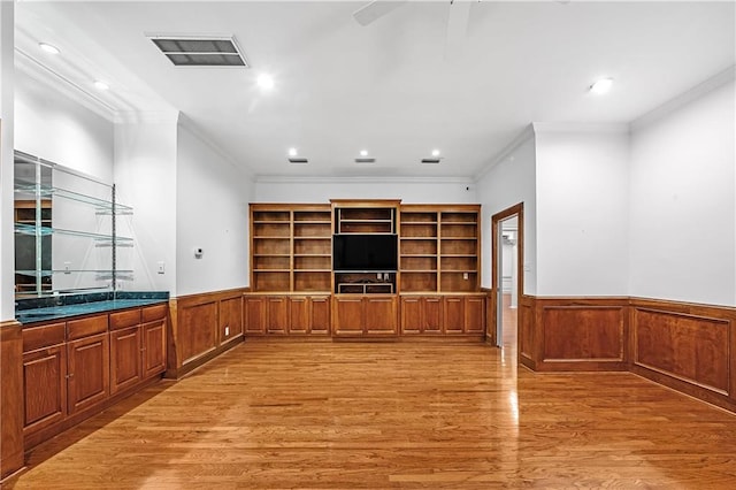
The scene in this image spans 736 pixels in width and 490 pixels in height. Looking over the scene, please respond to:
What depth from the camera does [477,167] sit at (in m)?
6.78

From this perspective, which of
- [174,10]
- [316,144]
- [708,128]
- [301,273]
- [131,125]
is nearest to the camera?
[174,10]

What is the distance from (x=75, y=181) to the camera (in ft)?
12.9

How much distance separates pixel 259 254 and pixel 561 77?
18.8ft

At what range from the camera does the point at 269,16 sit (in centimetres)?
267

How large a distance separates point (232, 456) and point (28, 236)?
265 cm

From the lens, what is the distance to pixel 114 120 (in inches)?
178

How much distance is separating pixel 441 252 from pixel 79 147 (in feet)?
18.6

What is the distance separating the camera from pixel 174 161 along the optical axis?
177 inches

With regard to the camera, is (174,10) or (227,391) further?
(227,391)

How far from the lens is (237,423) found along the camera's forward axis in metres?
3.22

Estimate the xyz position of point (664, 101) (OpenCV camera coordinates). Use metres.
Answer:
(3.13, -1.51, 4.13)

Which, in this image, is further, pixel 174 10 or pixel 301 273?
pixel 301 273

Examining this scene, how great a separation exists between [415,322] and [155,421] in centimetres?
450

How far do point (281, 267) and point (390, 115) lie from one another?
411 centimetres

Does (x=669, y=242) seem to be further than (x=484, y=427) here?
Yes

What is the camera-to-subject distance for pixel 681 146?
13.3ft

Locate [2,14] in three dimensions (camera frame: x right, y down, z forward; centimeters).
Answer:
(-222, -140, 237)

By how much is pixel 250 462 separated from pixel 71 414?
163cm

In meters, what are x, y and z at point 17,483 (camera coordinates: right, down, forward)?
(-2.11, 1.44, 2.36)

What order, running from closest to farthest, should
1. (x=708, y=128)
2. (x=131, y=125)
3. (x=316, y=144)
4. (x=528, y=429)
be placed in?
(x=528, y=429) < (x=708, y=128) < (x=131, y=125) < (x=316, y=144)

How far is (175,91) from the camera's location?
385 cm

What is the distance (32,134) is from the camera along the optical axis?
348 cm
